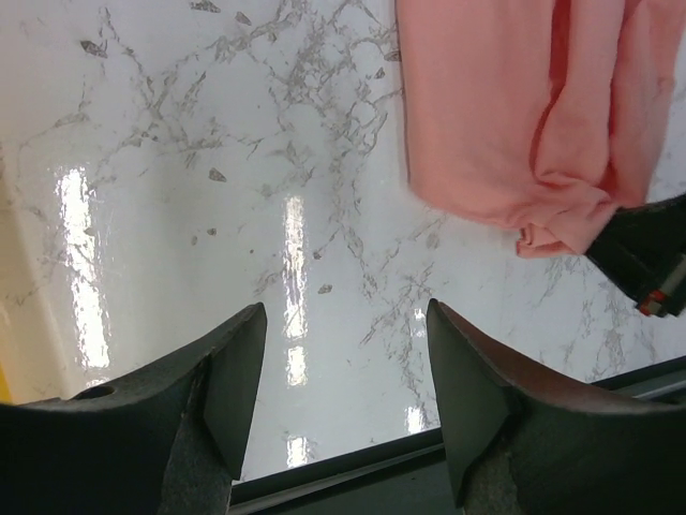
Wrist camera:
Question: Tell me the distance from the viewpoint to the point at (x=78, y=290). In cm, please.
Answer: It's 23.1 cm away.

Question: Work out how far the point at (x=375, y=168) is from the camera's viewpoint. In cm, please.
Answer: 29.2 cm from the camera.

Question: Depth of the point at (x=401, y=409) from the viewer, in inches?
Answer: About 13.7 in from the camera.

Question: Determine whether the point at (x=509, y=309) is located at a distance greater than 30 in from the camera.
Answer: No

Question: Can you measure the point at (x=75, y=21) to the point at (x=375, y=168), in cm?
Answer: Estimated: 18.5 cm.

